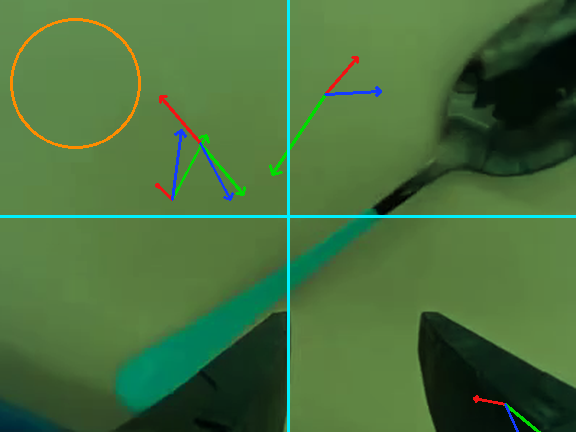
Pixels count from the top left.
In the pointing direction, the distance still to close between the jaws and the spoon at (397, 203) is 59 mm.
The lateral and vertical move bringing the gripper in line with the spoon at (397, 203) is 14 mm right and 18 mm up.
